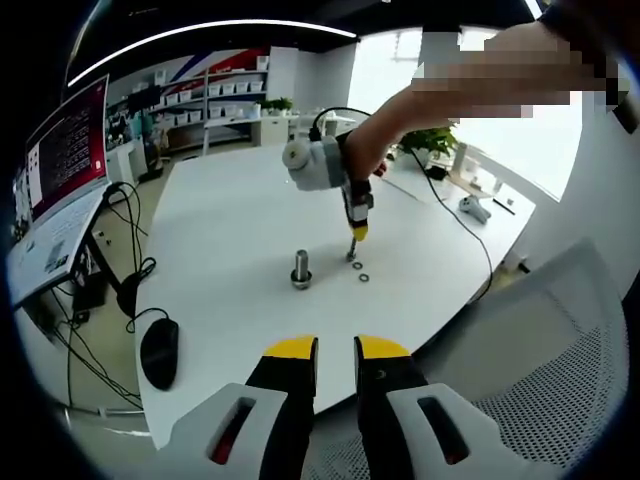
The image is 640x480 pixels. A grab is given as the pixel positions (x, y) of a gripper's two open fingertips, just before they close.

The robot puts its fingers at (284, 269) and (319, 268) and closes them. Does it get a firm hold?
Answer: Yes

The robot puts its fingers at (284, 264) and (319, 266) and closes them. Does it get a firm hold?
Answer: Yes

